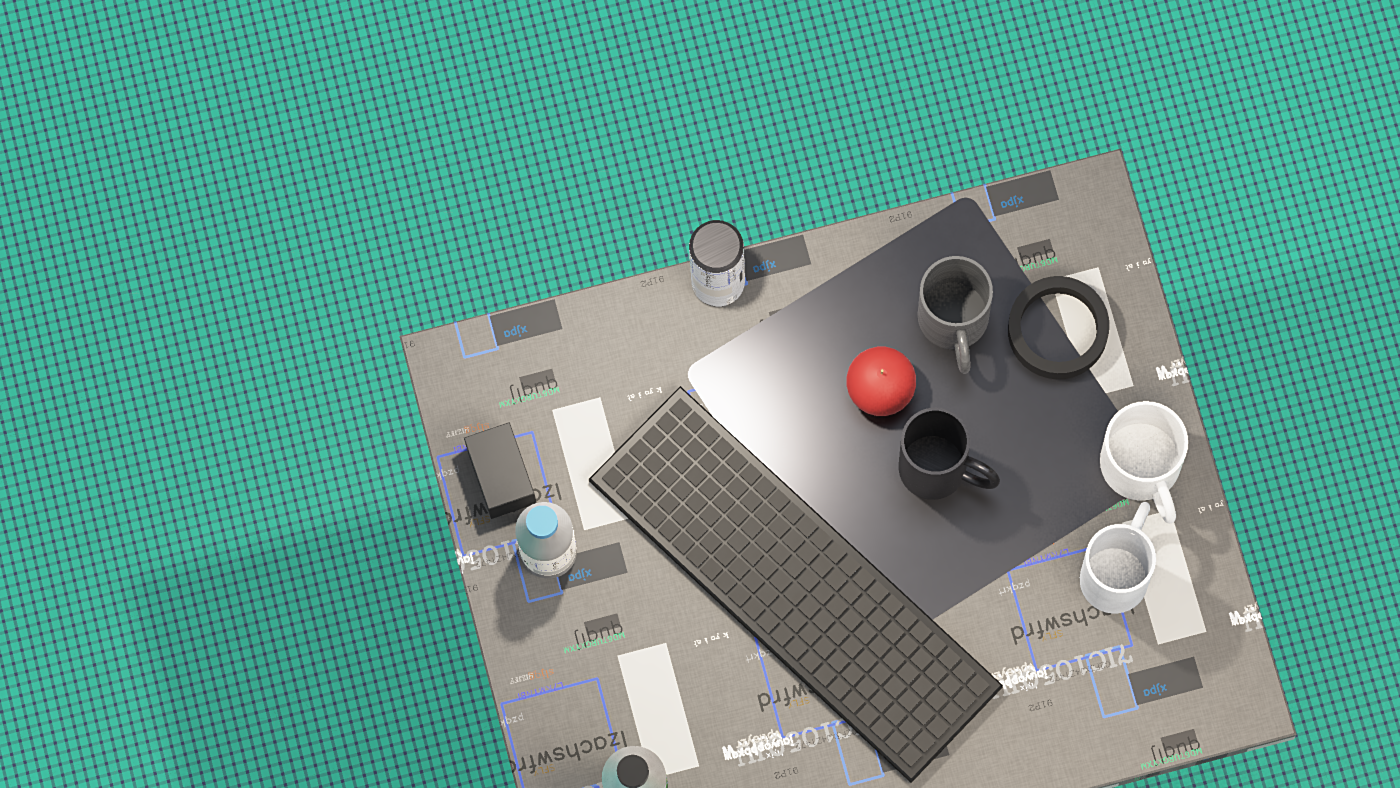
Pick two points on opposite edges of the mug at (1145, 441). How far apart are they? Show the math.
Physical size ~ 9.6 cm
Opposite edges: (1135, 499), (1152, 402)
Apparent size = sqrt((1152 - 1135)**2 + (499 - 402)**2) = 98 px
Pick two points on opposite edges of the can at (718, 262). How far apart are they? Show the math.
Physical size ~ 5.1 cm
Opposite edges: (690, 264), (743, 262)
Apparent size = sqrt((743 - 690)**2 + (264 - 262)**2) = 53 px
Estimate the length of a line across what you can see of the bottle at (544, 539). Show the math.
Physical size ~ 5.5 cm
Opposite edges: (518, 545), (573, 534)
Apparent size = sqrt((573 - 518)**2 + (545 - 534)**2) = 56 px
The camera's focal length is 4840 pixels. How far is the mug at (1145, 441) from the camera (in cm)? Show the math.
Depth = focal length * physical size / apparent size = 4840 * 9.6 / 98 = 474.1 cm
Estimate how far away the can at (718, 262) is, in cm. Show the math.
Depth = focal length * physical size / apparent size = 4840 * 5.1 / 53 = 465.7 cm
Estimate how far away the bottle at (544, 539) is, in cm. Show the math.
Depth = focal length * physical size / apparent size = 4840 * 5.5 / 56 = 475.4 cm
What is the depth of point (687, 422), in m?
4.75
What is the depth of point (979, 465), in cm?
465.6
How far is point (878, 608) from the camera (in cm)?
470.4
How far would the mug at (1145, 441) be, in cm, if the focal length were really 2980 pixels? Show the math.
Depth = focal length * physical size / apparent size = 2980 * 9.6 / 98 = 291.9 cm
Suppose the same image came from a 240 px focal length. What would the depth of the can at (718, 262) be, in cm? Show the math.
Depth = focal length * physical size / apparent size = 240 * 5.1 / 53 = 23.1 cm
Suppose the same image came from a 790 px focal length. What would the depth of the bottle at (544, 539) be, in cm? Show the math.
Depth = focal length * physical size / apparent size = 790 * 5.5 / 56 = 77.6 cm
